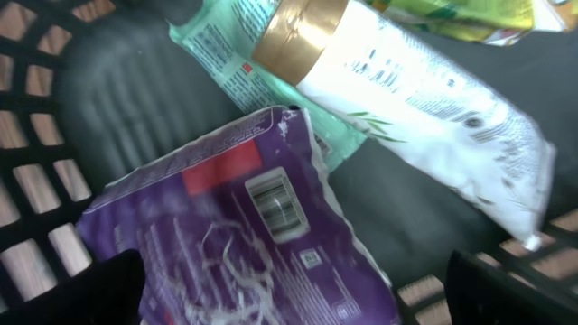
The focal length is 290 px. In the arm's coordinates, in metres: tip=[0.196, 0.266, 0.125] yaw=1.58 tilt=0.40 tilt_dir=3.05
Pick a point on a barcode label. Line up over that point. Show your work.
Barcode label: pixel (269, 189)
Going straight down, the gripper lands at: (284, 233)
Error right in the image ≈ -0.007 m
Error up in the image ≈ 0.020 m
Image right, in the arm's axes = (cos(yaw), sin(yaw)) = (cos(1.58), sin(1.58)) = (-0.009, 1.000)
Image up, in the arm's axes = (-sin(yaw), cos(yaw)) = (-1.000, -0.009)
Move = error right × image right + error up × image up = -0.007 × (-0.009, 1.000) + 0.020 × (-1.000, -0.009) = (-0.020, -0.007) m
New position = tip + move = (0.196, 0.266) + (-0.020, -0.007) = (0.176, 0.259) m
Distance to move = √((-0.020)² + (-0.007)²) = 0.021 m
Already lined up (within 0.02 m)? 0.021 ≥ 0.02, so no
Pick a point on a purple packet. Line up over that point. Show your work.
Purple packet: pixel (226, 212)
Going straight down, the gripper lands at: (284, 233)
Error right in the image ≈ -0.027 m
Error up in the image ≈ 0.009 m
Image right, in the arm's axes = (cos(yaw), sin(yaw)) = (cos(1.58), sin(1.58)) = (-0.009, 1.000)
Image up, in the arm's axes = (-sin(yaw), cos(yaw)) = (-1.000, -0.009)
Move = error right × image right + error up × image up = -0.027 × (-0.009, 1.000) + 0.009 × (-1.000, -0.009) = (-0.009, -0.027) m
New position = tip + move = (0.196, 0.266) + (-0.009, -0.027) = (0.187, 0.239) m
Distance to move = √((-0.009)² + (-0.027)²) = 0.028 m
Already lined up (within 0.02 m)? 0.028 ≥ 0.02, so no
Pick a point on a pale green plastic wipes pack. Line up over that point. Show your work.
Pale green plastic wipes pack: pixel (219, 35)
Going straight down, the gripper lands at: (284, 233)
Error right in the image ≈ -0.039 m
Error up in the image ≈ 0.104 m
Image right, in the arm's axes = (cos(yaw), sin(yaw)) = (cos(1.58), sin(1.58)) = (-0.009, 1.000)
Image up, in the arm's axes = (-sin(yaw), cos(yaw)) = (-1.000, -0.009)
Move = error right × image right + error up × image up = -0.039 × (-0.009, 1.000) + 0.104 × (-1.000, -0.009) = (-0.104, -0.040) m
New position = tip + move = (0.196, 0.266) + (-0.104, -0.040) = (0.092, 0.226) m
Distance to move = √((-0.104)² + (-0.040)²) = 0.111 m
Already lined up (within 0.02 m)? 0.111 ≥ 0.02, so no
